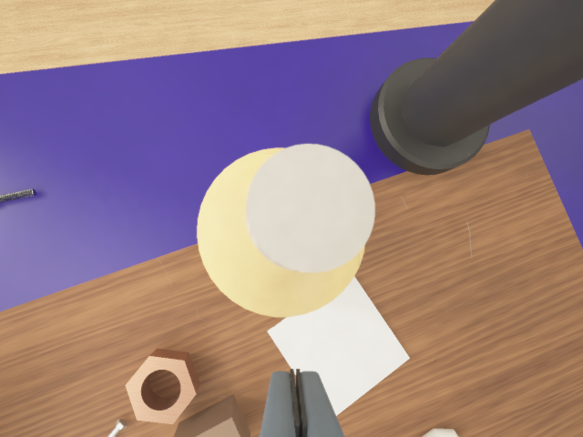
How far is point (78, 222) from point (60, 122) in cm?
7.6

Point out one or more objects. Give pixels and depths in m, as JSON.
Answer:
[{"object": "bolt", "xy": [4, 198], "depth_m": 0.226}, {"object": "nut", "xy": [154, 402], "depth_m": 0.219}, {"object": "tile", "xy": [342, 345], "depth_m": 0.250}, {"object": "bottle", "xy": [291, 224], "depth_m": 0.078}]

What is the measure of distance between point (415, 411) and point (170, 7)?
1345 millimetres

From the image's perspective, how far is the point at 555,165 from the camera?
11.74 inches

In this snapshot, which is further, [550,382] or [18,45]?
[18,45]

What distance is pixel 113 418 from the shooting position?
0.735ft

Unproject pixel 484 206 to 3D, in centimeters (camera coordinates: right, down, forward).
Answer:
(15.4, -1.0, 28.4)

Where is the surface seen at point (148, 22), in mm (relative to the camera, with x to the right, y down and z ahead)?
(-486, -665, 1135)

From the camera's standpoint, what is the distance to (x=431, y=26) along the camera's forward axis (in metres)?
0.299

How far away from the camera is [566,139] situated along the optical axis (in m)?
0.303

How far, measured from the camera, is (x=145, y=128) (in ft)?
0.828

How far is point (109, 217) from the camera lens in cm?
24.1

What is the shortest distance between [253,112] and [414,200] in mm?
144

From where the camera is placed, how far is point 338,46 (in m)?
0.284

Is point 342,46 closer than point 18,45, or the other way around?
point 342,46

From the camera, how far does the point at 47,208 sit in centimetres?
23.5

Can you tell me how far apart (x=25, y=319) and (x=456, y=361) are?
0.309 meters

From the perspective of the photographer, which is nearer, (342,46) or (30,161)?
(30,161)
